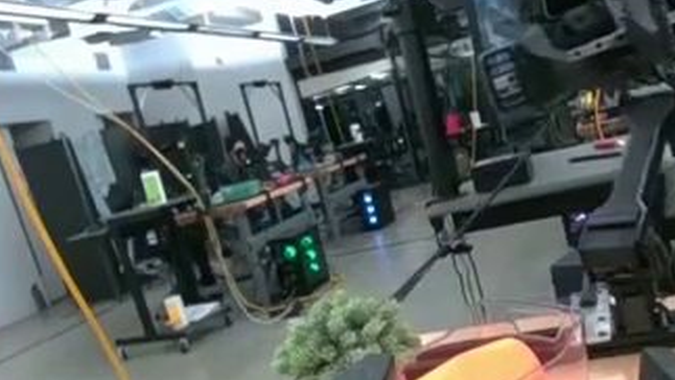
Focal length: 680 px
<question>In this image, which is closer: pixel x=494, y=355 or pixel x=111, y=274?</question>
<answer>Pixel x=494, y=355.</answer>
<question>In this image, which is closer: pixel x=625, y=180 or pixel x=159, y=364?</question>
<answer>Pixel x=625, y=180.</answer>
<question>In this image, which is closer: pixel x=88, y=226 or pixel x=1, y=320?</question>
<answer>Pixel x=88, y=226.</answer>
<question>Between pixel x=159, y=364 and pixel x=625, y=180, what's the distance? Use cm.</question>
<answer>405cm.</answer>
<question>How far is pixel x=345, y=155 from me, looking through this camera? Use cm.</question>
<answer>556cm.</answer>
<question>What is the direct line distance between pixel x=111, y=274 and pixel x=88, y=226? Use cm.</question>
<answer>37cm.</answer>
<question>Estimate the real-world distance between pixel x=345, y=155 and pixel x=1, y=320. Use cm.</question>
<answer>329cm.</answer>
